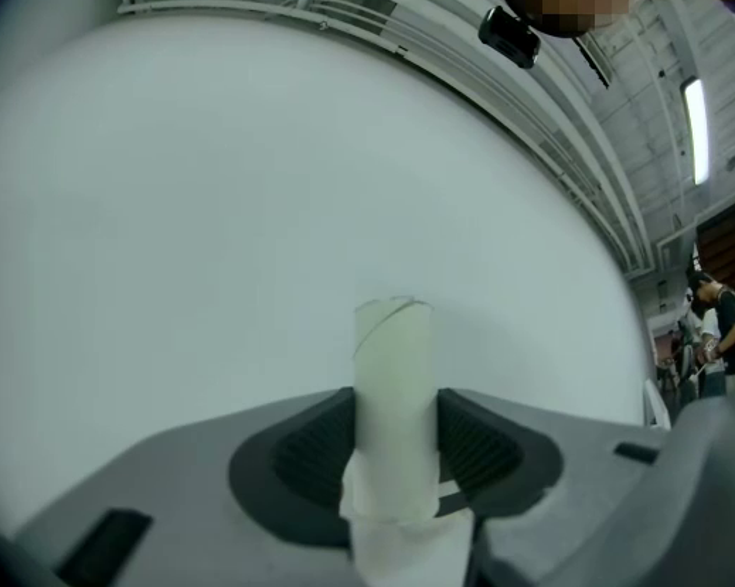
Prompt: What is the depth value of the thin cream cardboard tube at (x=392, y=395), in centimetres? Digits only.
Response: 10.3

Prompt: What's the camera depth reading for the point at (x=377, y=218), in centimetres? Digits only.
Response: 32.7

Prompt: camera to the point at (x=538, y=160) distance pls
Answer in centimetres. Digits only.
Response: 102.7

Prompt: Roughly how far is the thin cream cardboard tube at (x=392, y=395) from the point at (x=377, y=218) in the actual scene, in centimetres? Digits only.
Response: 28.3

